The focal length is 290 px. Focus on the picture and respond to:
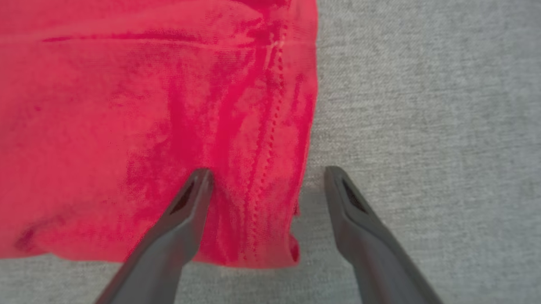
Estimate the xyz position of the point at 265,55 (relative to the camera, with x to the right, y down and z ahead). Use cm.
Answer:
(-0.2, -3.3, 9.8)

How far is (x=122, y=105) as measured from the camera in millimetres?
103

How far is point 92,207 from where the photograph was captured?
3.96 inches

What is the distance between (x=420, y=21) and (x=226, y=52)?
7.3 cm

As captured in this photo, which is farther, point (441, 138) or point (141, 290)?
point (441, 138)

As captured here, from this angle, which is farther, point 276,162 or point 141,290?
point 276,162

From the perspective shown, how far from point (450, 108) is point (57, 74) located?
0.145 metres

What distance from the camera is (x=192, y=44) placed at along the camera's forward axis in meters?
0.101

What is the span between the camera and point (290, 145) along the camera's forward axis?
0.316ft

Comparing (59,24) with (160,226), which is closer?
(160,226)

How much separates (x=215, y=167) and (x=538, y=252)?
119mm

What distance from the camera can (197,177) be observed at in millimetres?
95

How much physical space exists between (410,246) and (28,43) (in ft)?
0.523

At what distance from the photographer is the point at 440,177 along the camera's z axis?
4.08 inches

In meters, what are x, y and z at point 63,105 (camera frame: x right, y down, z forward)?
(-0.077, -0.017, 0.102)

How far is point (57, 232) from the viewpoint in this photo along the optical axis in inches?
3.93

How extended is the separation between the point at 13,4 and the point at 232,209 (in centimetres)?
12.1

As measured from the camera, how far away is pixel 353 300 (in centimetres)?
10.0

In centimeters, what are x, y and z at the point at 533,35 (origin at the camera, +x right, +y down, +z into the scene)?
(10.0, -4.4, 11.0)

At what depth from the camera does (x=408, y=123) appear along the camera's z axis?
0.105 metres

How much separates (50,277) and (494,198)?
0.532 ft
